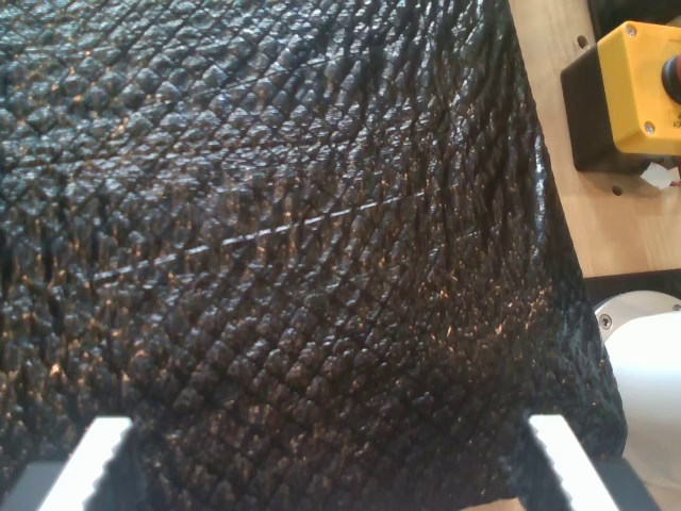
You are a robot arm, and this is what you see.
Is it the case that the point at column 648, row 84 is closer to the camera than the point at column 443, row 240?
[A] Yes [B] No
B
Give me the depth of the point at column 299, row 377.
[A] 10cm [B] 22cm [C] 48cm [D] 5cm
B
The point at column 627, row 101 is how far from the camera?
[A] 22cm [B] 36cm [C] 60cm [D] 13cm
B
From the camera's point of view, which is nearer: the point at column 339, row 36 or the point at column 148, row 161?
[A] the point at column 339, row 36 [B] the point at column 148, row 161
B
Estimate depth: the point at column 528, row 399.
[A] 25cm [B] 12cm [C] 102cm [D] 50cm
A
